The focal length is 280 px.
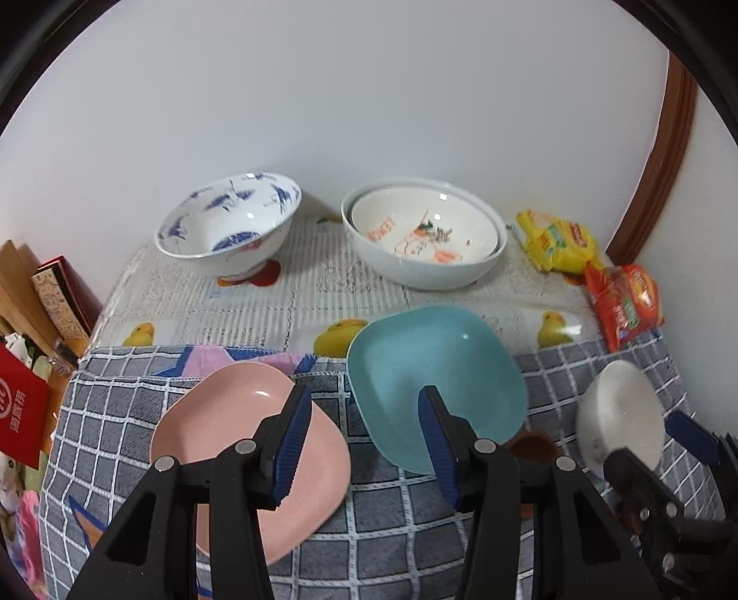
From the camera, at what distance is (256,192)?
0.342m

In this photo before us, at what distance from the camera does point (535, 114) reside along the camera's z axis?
0.916 ft

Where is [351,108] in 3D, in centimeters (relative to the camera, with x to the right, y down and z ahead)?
(-1.7, -27.2, 28.7)

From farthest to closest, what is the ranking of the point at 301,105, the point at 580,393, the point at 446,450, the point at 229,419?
the point at 301,105 > the point at 580,393 > the point at 229,419 > the point at 446,450

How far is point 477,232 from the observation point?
1.104ft

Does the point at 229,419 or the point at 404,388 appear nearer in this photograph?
the point at 229,419

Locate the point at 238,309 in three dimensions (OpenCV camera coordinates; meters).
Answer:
(-0.139, -0.013, 0.292)

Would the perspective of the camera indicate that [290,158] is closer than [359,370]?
No

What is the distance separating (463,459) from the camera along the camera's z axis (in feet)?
0.227

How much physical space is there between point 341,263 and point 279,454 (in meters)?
0.292

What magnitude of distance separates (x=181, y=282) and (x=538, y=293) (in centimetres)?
47.6

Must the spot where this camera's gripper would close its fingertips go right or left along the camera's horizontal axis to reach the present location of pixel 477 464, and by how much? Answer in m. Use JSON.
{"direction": "right", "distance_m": 0.033}

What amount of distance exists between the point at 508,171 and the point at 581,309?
0.780ft

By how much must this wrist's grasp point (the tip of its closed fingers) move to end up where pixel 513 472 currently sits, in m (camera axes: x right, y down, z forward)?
(0.040, 0.006, -0.069)

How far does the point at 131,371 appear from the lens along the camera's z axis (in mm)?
226

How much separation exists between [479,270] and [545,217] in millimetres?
215

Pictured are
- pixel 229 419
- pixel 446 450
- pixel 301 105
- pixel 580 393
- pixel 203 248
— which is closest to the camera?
pixel 446 450

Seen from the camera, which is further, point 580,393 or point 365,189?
point 365,189

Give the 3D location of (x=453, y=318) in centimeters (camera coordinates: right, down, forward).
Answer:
(8.5, -0.3, 26.5)

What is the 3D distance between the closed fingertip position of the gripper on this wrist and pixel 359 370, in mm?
103

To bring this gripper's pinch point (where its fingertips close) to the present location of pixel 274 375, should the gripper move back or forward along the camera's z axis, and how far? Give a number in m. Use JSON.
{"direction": "forward", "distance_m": 0.081}

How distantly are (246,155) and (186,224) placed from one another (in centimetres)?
12.5

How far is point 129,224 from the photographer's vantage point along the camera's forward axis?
0.350m

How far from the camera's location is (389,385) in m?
0.241

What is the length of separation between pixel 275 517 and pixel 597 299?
1.418 ft

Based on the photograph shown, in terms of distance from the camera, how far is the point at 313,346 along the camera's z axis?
0.845ft

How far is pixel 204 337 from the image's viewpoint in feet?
0.876
